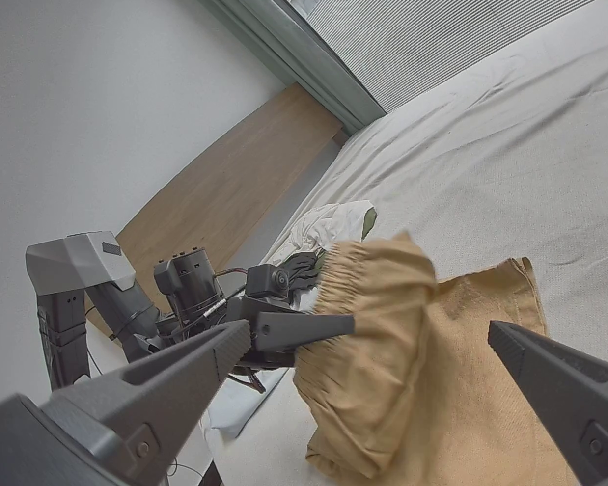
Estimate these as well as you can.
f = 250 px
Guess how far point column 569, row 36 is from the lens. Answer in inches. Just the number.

10.7

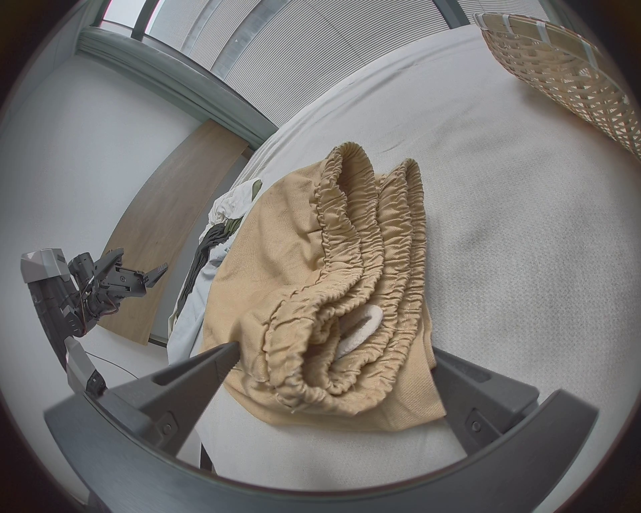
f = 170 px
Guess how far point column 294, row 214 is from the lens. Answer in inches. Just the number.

5.8

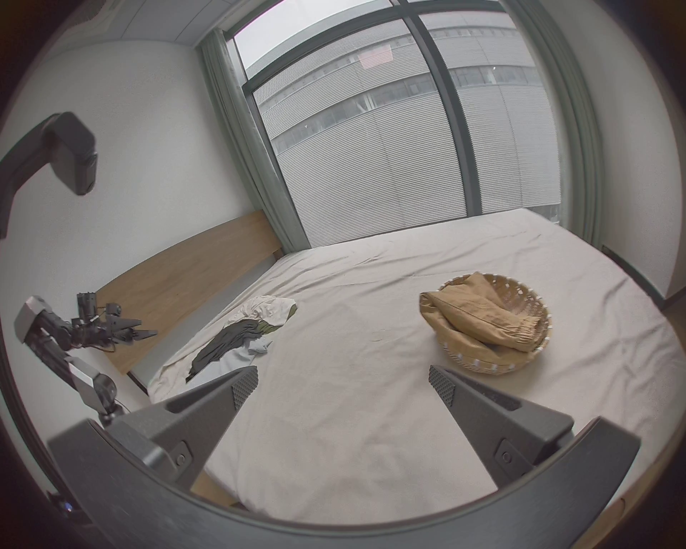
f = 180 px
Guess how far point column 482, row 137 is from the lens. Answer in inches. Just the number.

31.3

